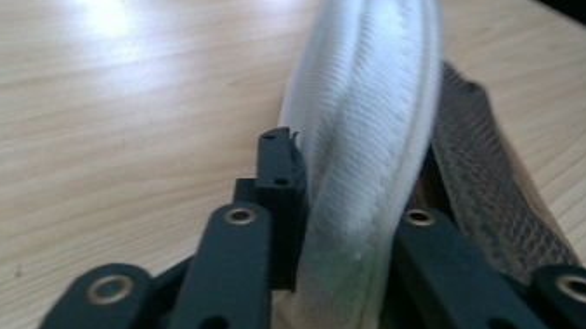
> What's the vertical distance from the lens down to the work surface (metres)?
0.159
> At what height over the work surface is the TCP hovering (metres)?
0.085
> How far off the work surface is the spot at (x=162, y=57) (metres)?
0.000
